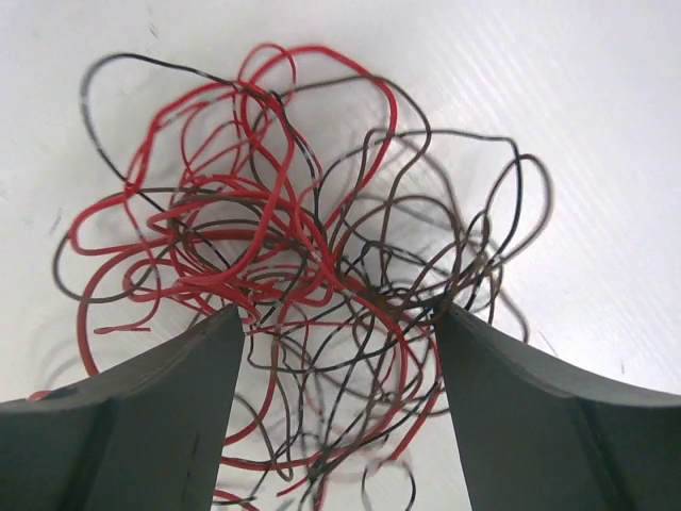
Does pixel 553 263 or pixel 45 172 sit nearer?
pixel 45 172

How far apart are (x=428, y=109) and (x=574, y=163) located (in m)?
0.08

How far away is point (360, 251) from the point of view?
214 mm

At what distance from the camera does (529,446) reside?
75mm

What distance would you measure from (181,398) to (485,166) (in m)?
0.18

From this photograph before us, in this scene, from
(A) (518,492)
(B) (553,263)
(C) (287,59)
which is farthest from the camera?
(B) (553,263)

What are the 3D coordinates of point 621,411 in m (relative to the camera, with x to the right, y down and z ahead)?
(0.035, 0.019, 0.050)

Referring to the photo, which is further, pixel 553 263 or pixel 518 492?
pixel 553 263

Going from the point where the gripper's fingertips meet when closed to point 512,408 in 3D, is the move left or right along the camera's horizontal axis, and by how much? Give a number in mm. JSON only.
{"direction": "right", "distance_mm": 36}

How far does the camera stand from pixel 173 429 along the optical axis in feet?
0.29

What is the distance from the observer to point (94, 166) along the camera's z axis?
0.20 m

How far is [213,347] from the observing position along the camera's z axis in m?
0.12

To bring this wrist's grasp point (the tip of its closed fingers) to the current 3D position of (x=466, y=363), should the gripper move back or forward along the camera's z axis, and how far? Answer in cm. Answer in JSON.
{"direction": "back", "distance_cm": 3.8}

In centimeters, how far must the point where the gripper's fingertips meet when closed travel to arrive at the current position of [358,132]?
9.7

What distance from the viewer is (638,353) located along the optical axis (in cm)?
24.3

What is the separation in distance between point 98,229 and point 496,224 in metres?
0.20

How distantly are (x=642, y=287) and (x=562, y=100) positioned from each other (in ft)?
0.39

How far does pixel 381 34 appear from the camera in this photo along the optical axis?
0.20 metres

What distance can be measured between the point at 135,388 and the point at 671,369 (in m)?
0.29

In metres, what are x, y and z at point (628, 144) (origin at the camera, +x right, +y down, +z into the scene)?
(0.151, -0.060, 0.213)

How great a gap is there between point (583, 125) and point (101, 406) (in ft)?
0.77

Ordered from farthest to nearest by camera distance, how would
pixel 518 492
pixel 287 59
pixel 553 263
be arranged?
pixel 553 263
pixel 287 59
pixel 518 492

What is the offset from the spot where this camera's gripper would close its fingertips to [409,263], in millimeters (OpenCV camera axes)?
(38, -15, 67)

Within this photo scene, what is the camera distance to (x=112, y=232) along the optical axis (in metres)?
0.21

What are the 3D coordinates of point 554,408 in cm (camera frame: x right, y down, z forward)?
(3.5, 2.4, 6.6)

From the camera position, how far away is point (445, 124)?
20.4 centimetres

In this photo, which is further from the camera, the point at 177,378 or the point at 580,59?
the point at 580,59
